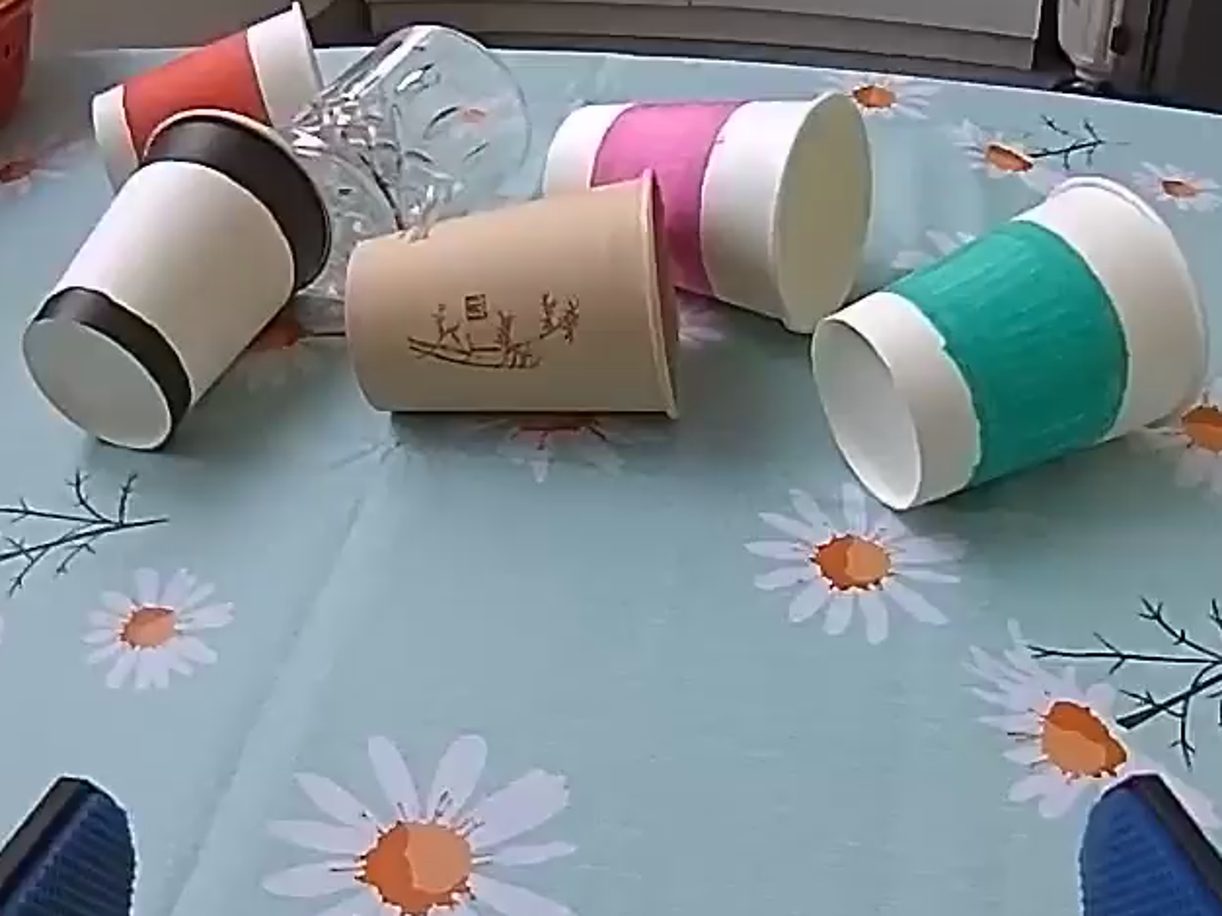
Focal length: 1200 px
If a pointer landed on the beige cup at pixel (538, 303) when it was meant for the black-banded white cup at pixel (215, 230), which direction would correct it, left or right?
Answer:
Left.
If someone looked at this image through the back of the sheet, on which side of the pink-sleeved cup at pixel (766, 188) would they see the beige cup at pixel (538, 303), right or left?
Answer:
Right.
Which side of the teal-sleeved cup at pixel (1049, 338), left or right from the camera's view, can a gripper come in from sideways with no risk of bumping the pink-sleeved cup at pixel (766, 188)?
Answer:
Right.
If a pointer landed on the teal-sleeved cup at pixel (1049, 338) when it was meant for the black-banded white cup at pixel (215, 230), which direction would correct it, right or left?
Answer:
Left.
